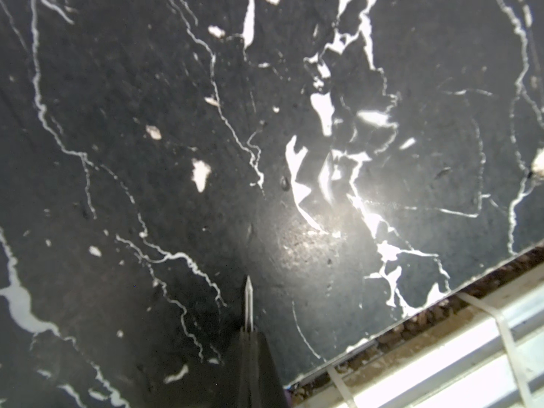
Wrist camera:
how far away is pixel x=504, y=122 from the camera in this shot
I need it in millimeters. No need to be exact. 101 mm
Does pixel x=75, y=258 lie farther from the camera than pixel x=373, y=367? No
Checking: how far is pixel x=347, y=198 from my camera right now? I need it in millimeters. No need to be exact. 93 mm
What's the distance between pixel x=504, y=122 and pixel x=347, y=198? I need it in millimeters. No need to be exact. 66 mm
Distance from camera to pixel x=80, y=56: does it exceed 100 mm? No
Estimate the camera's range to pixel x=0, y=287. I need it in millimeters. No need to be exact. 73 mm
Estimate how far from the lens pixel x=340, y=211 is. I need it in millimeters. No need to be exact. 93 mm
